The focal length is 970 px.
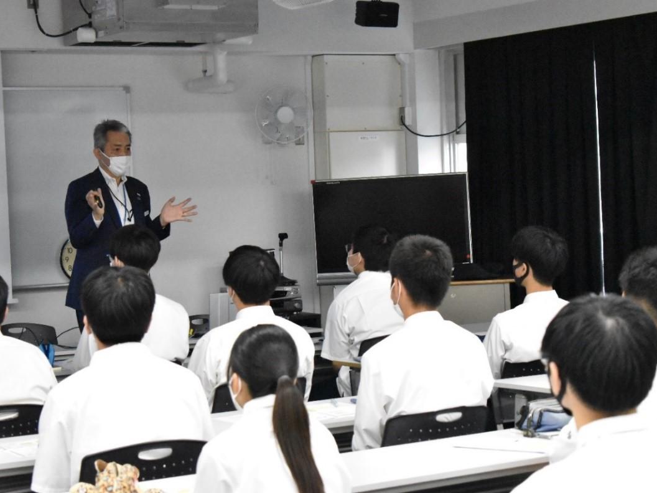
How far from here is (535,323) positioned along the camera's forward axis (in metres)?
3.99

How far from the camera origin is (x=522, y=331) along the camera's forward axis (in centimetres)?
399

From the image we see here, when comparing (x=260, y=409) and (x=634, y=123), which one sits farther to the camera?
(x=634, y=123)

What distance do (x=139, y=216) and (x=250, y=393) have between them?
3434 mm

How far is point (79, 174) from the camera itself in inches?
245

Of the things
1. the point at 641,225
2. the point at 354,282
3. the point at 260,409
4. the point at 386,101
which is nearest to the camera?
the point at 260,409

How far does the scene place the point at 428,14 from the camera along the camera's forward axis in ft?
22.9

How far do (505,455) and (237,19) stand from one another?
11.4 ft

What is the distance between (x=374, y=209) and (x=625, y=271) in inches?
168

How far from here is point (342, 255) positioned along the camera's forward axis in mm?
6783

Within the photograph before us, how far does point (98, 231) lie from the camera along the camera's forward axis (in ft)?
16.9

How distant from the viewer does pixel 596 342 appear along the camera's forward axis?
1499mm

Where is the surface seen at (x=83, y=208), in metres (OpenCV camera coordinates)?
(-1.30, -0.20, 5.16)

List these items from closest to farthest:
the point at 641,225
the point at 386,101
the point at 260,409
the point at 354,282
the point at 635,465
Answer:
the point at 635,465 → the point at 260,409 → the point at 354,282 → the point at 641,225 → the point at 386,101

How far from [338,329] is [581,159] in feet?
7.63

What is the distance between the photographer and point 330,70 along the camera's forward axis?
703 cm

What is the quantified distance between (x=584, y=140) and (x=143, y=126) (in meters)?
2.89

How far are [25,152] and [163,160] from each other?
3.03ft

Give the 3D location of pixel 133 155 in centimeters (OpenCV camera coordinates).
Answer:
(-130, -60, 648)

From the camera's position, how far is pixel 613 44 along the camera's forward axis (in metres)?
5.99

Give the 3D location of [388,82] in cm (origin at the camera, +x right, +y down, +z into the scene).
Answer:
(45, -122, 724)

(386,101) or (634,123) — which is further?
(386,101)

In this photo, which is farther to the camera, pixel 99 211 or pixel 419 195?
pixel 419 195
